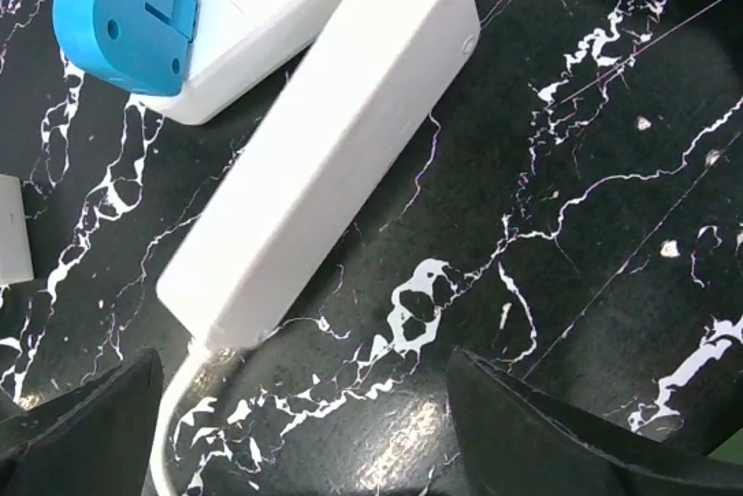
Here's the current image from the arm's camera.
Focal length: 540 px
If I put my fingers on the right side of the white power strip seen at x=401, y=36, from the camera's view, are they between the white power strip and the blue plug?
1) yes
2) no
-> 2
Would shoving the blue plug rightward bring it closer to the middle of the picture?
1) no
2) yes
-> 2
